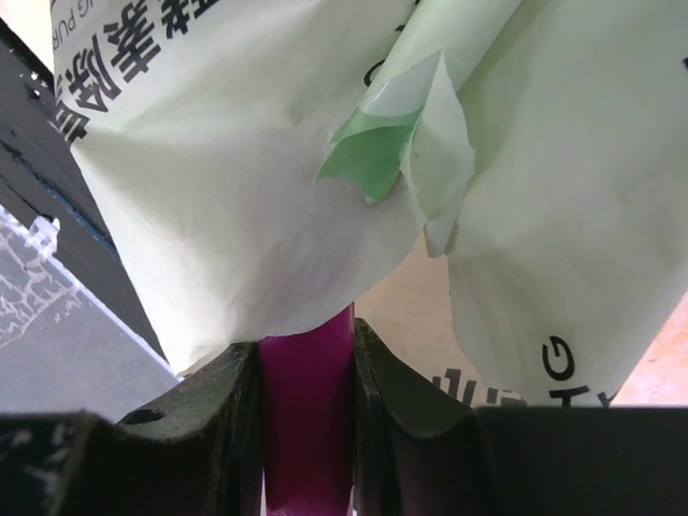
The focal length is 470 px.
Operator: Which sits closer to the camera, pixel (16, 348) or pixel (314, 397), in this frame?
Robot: Pixel (314, 397) is closest.
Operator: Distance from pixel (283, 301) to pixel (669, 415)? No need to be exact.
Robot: The distance is about 8 cm.
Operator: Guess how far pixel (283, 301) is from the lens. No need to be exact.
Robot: Estimated at 11 cm.
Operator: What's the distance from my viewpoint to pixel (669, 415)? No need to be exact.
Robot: I'd estimate 4 cm.
